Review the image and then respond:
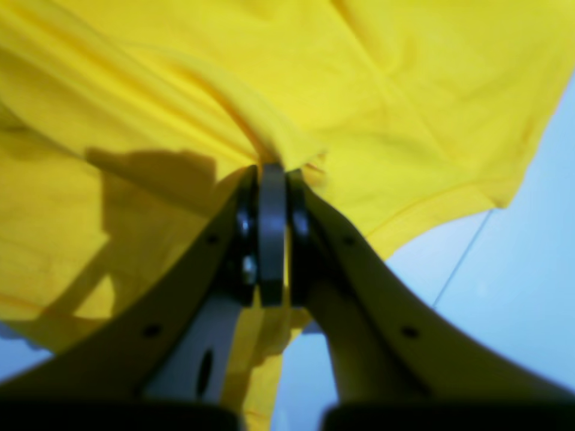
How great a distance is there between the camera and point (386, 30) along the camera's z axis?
0.139m

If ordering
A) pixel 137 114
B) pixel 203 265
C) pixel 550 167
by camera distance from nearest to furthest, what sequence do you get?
pixel 203 265, pixel 137 114, pixel 550 167

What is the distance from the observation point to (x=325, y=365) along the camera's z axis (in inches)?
6.95

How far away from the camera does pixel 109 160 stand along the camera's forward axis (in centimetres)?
12.5

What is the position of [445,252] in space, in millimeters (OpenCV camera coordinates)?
(84, 20, 177)

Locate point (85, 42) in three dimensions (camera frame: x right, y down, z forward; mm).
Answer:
(-73, -62, 116)

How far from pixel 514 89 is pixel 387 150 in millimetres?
68

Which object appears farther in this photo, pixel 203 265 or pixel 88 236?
pixel 88 236

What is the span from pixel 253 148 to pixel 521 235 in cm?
15.8

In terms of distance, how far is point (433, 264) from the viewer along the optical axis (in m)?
0.177

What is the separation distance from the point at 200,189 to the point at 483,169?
0.429 ft

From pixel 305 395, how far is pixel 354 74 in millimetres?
163

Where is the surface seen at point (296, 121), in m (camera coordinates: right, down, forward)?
(0.004, -0.040, 0.140)

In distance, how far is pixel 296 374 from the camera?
6.80 inches

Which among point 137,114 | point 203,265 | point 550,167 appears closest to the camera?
point 203,265

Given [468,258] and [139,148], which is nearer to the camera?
[139,148]

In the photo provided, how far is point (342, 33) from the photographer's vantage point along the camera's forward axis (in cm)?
13.5

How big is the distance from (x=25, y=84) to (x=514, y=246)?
0.240 m

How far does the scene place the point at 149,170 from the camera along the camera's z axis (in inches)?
4.97

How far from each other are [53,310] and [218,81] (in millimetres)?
112

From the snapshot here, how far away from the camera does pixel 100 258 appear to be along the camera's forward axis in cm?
13.1

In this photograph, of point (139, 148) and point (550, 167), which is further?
point (550, 167)

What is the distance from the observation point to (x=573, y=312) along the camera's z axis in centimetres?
20.4
